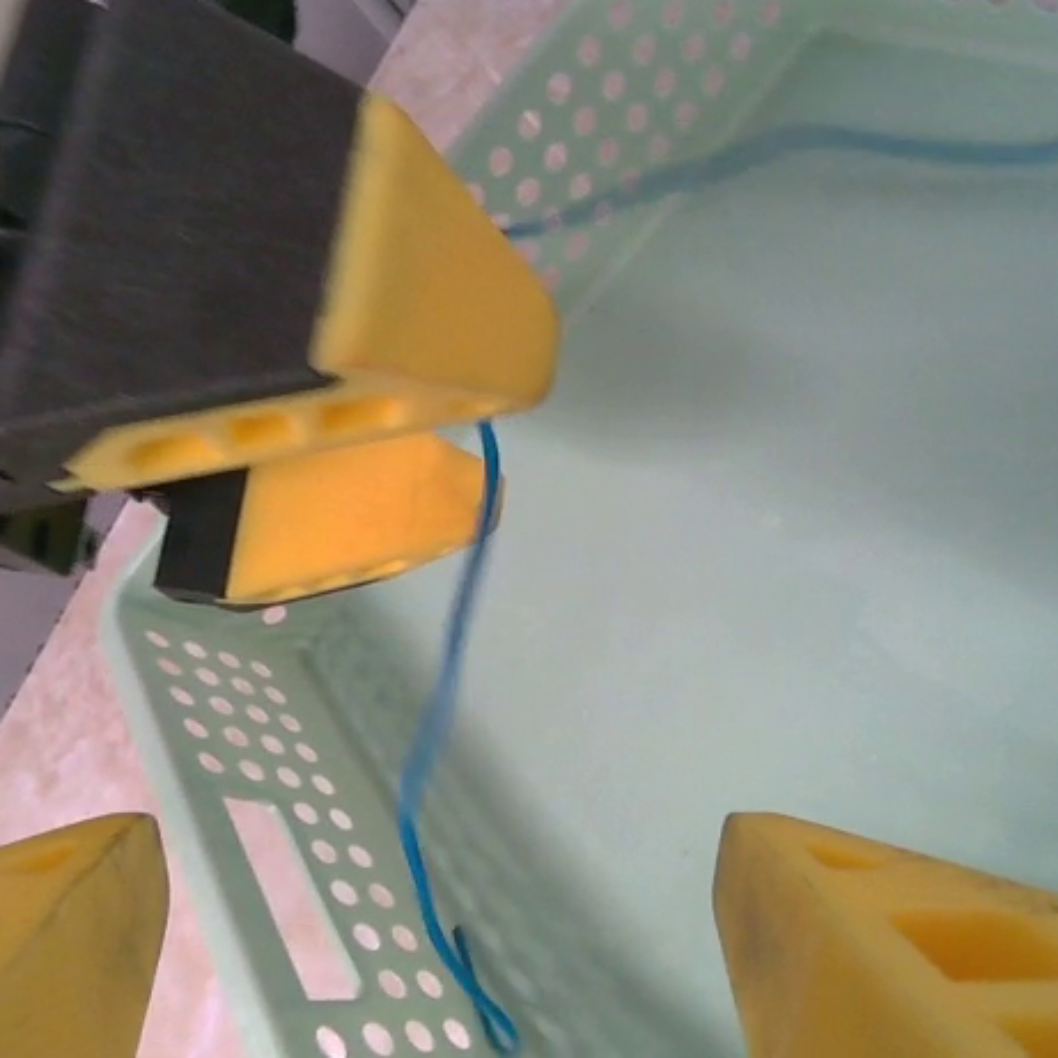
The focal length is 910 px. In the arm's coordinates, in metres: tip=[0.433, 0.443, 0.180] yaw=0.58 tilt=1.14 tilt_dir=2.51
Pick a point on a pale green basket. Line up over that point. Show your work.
Pale green basket: at (804, 531)
Where the gripper would land: (876, 977)
Gap right in the picture ~ 0.010 m (measured in the arm's xy plane; from this camera angle, the point appears left of the landing spot)
Gap up in the picture ~ 0.110 m
Picture right, in the arm's axes = (cos(yaw), sin(yaw)) = (cos(0.58), sin(0.58)) = (0.836, 0.548)
Picture up, in the arm's axes = (-sin(yaw), cos(yaw)) = (-0.548, 0.836)
Move = gap right * picture right + gap up * picture up = 0.010 * (0.836, 0.548) + 0.110 * (-0.548, 0.836) = (-0.052, 0.097) m
Goal = tip + move = (0.433, 0.443) + (-0.052, 0.097) = (0.381, 0.540) m
Length of the move = sqrt((-0.052)**2 + 0.097**2) = 0.110 m
Lined up before moving (within 0.02 m)? 0.110 >= 0.02, so no
